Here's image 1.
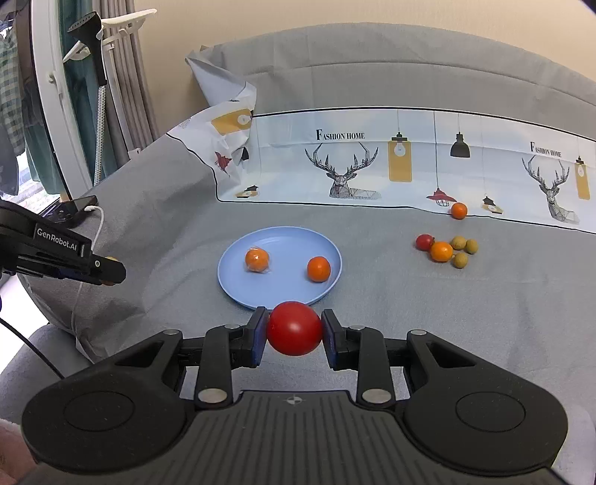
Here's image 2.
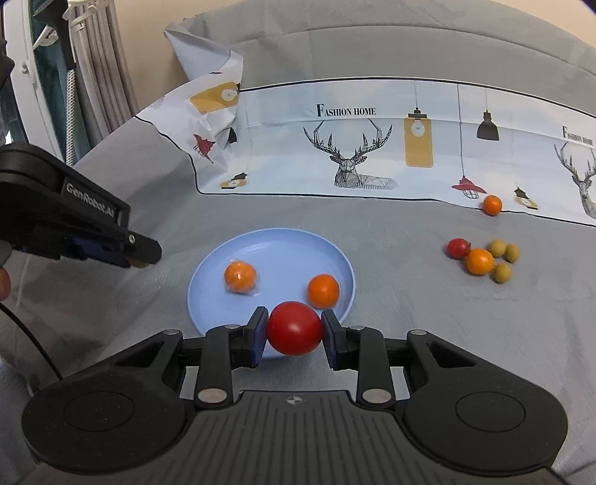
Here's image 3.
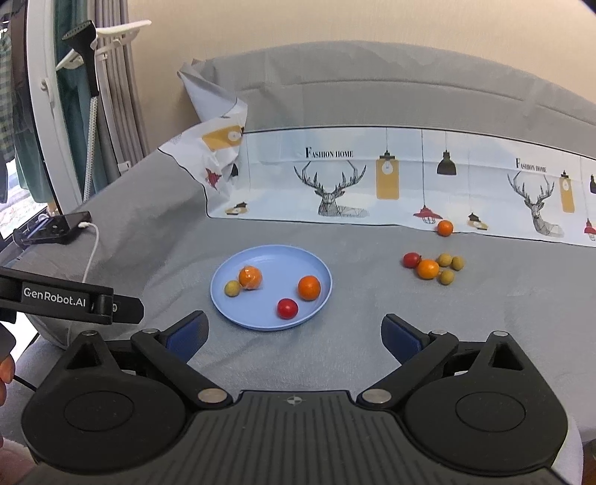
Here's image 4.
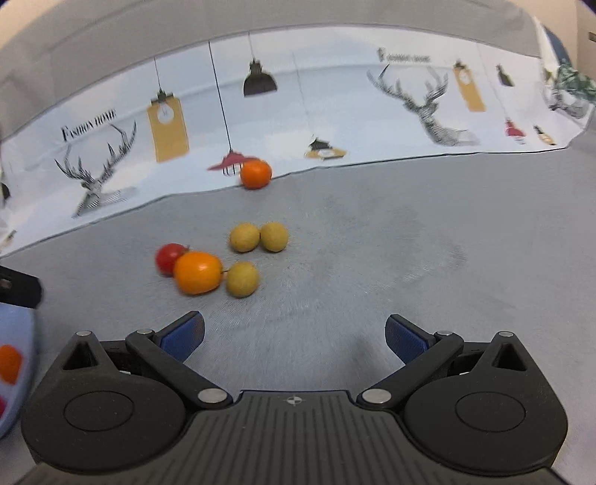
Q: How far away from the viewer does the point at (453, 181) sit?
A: 32.1 cm
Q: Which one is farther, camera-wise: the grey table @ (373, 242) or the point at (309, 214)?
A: the point at (309, 214)
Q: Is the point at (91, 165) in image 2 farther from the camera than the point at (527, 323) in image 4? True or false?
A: true
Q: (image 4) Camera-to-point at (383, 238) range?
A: 24.8 cm
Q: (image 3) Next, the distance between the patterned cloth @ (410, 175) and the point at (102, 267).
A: 71.0 cm
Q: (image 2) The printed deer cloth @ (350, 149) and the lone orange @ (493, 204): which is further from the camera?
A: the printed deer cloth
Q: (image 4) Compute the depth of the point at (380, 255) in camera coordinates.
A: 23.2 cm
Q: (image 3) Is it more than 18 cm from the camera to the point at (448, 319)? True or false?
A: true
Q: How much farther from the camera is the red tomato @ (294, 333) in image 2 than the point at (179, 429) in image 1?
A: 7.8 cm
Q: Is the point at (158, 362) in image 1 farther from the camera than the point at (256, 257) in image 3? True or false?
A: false
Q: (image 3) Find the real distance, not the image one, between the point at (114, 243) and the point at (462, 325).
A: 56.3 cm
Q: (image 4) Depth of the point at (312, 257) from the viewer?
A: 23.8 cm
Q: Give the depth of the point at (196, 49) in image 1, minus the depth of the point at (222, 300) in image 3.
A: 34.5 cm
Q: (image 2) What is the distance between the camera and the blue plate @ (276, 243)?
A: 38.9 cm
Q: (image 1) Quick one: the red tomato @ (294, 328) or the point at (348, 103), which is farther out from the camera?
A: the point at (348, 103)
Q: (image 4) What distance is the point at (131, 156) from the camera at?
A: 40.2 cm
